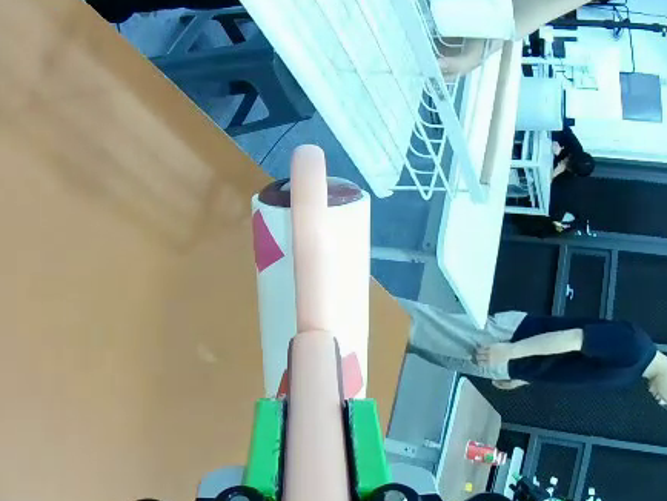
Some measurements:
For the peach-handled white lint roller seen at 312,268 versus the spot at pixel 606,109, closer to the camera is the peach-handled white lint roller seen at 312,268.
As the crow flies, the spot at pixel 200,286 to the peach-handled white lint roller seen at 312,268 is 39.7 cm.
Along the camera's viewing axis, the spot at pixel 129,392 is 46.6 cm out.
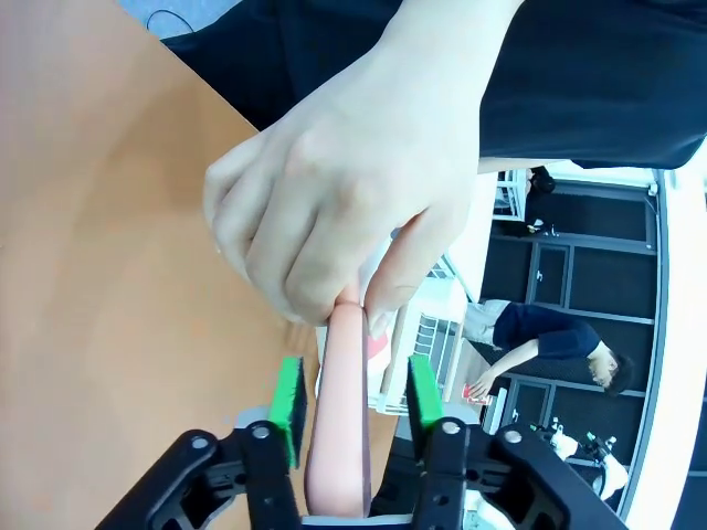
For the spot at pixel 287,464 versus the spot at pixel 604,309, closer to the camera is the spot at pixel 287,464.
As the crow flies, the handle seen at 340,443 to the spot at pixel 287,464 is 2.0 cm.
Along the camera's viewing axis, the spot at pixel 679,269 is 357.5 cm out.
